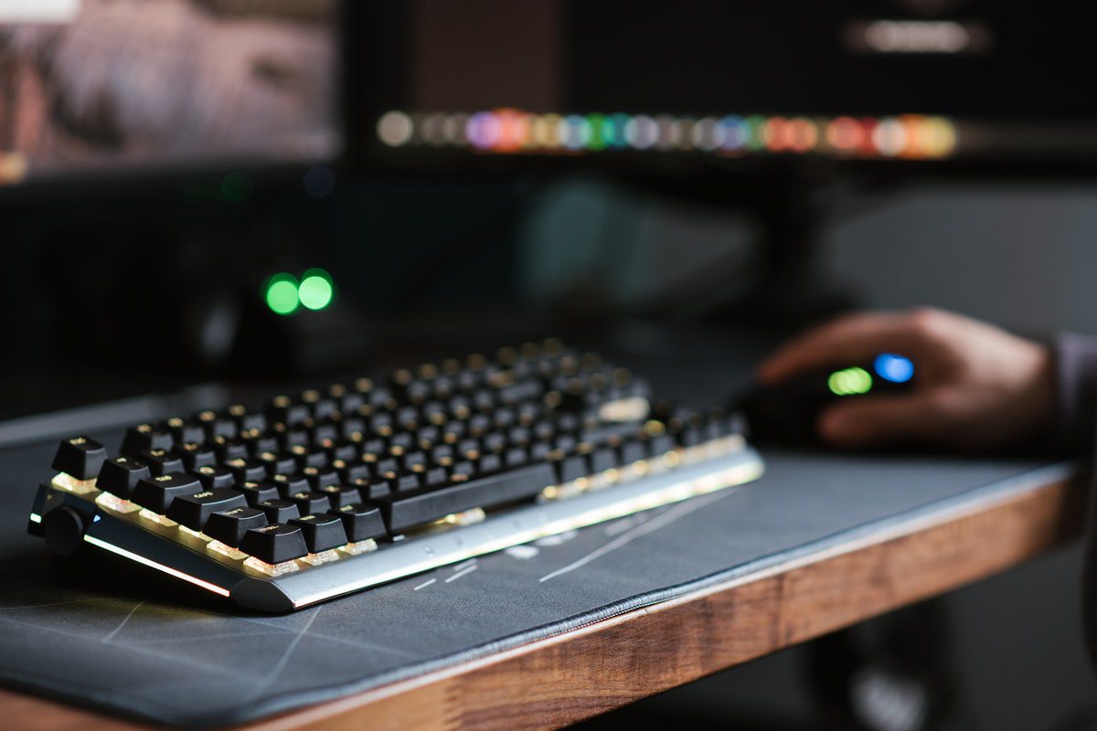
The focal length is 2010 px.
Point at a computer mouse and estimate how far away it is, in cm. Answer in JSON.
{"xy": [814, 395], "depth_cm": 118.0}
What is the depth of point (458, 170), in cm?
147.5
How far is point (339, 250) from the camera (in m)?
1.714
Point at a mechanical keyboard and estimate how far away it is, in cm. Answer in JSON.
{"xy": [385, 477], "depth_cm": 95.0}
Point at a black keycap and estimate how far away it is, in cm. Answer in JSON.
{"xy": [465, 496], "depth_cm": 95.6}
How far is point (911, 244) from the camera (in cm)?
174.2
